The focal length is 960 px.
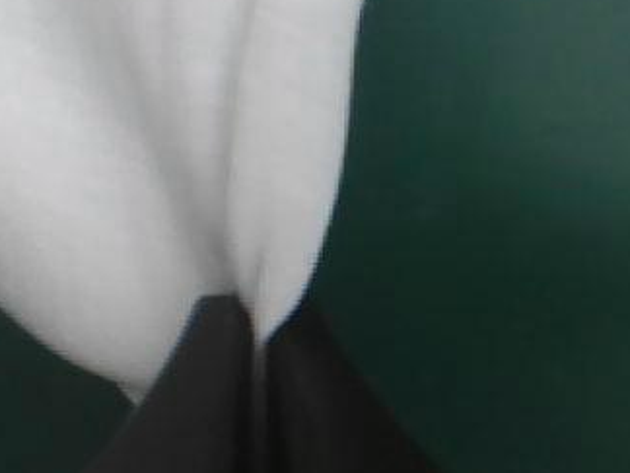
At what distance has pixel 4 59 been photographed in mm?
142

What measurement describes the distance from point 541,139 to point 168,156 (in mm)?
56

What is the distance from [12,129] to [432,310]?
0.070 m

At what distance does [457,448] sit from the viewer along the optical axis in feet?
0.518

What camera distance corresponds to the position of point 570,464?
0.157m

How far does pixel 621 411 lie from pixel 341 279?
46mm

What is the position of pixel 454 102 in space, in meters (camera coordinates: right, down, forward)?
(0.021, -0.020, 0.146)

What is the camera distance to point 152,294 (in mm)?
145

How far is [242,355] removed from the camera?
0.104m

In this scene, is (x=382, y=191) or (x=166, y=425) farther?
(x=382, y=191)

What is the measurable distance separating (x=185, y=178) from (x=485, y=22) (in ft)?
0.165

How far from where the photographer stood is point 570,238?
5.87 inches

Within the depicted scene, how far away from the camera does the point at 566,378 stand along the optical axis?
0.154 metres

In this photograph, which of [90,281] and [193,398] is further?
[90,281]

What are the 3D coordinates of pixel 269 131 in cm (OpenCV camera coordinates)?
(-0.6, -1.5, 13.6)

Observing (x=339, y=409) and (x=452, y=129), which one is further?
(x=452, y=129)

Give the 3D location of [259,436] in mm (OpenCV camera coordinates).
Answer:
(-6, 21, 107)

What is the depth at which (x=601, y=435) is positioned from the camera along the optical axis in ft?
0.510

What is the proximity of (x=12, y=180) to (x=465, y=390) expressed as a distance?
0.252 ft

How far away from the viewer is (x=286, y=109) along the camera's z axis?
13.6 centimetres
